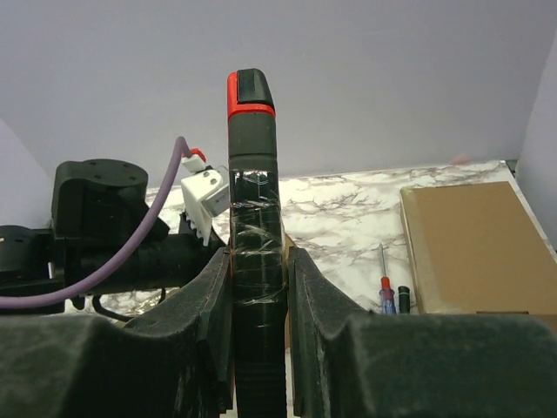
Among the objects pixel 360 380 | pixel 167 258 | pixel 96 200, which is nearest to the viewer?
pixel 360 380

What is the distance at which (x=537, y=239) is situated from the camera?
49.5 cm

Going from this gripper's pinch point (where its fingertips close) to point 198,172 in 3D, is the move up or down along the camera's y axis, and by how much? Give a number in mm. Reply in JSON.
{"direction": "up", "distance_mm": 57}

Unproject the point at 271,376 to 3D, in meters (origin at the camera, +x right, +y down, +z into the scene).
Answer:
(-0.003, 0.053, 0.108)

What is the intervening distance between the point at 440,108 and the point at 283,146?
340 millimetres

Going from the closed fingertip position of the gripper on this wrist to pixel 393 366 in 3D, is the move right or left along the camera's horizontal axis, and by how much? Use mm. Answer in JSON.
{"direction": "right", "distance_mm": 16}

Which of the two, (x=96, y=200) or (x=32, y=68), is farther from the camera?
(x=32, y=68)

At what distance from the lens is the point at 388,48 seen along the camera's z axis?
0.62 metres

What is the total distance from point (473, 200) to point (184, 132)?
625 millimetres

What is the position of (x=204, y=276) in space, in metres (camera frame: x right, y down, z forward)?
(-0.024, 0.020, 0.106)

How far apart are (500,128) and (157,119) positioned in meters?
0.75

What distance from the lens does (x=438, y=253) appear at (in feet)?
1.69

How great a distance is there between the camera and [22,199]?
0.89 meters

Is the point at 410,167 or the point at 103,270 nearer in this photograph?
the point at 103,270

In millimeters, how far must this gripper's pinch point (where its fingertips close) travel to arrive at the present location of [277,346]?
47

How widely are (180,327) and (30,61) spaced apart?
91.9cm

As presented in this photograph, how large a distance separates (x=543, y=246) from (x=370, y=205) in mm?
304

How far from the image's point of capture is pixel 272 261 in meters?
0.11

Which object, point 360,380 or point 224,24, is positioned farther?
point 224,24

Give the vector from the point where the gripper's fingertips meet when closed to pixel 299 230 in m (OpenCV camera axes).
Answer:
(0.044, 0.019, 0.550)

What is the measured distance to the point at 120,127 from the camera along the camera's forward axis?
2.697 feet

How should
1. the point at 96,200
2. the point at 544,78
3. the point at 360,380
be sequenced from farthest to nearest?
1. the point at 544,78
2. the point at 96,200
3. the point at 360,380

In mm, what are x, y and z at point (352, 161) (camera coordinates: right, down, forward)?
(167, -116, 794)

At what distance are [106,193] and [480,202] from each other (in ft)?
1.84

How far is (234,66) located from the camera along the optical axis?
2.234ft

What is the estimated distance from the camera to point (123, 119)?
2.646 ft

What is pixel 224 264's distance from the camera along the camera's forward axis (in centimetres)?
11.9
